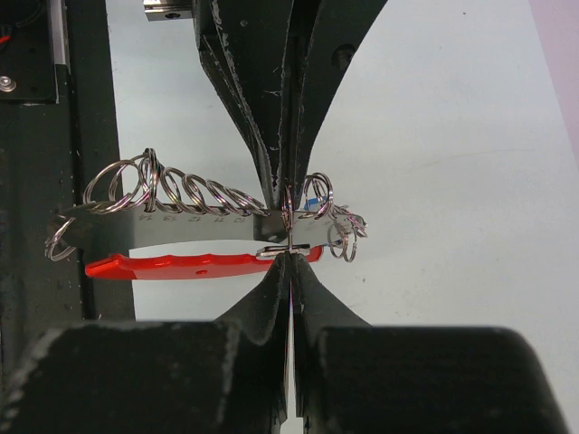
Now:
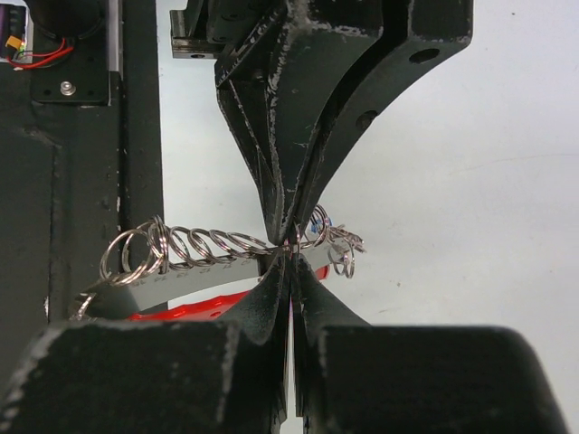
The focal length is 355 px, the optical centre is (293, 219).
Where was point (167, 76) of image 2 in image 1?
[122, 70]
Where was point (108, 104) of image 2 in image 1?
[55, 101]
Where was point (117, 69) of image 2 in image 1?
[63, 61]
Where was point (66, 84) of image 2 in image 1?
[5, 79]
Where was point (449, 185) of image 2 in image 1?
[408, 181]
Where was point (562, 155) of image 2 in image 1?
[507, 149]
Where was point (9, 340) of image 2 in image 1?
out of view
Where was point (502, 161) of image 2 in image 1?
[456, 156]
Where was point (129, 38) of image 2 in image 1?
[75, 26]
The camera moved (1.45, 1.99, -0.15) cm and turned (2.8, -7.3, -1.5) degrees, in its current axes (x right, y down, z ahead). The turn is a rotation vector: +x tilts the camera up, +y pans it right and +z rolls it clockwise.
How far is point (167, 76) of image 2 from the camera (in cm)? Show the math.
Match in image 1: (122, 70)
Lens distortion: small
Corrected for the turn = (122, 70) rotated by (-2.8, 7.3, 1.5) degrees = (181, 93)
Disparity in y = 93 - 76 = 17 px
Pixels from centre = 93 - 219 = -126 px
Depth = (focal length * move down - pixels from centre * move ahead) / disparity = (355 * 1.99 - (-126) * (-0.15)) / 17 = (706.45 - 18.9) / 17 = 687.55 / 17 = 40.4 cm
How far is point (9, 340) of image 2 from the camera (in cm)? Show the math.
Match in image 1: out of view, so can't triangulate
Depth by eye: about 30.4 cm
